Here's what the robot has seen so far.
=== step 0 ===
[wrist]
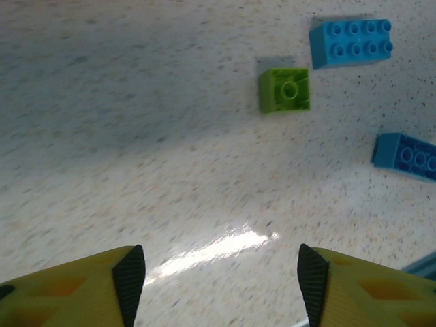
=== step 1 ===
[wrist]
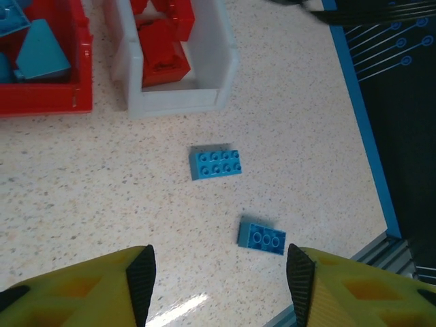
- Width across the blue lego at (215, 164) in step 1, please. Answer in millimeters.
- 31 millimetres
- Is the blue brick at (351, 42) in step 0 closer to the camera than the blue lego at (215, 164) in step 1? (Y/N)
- Y
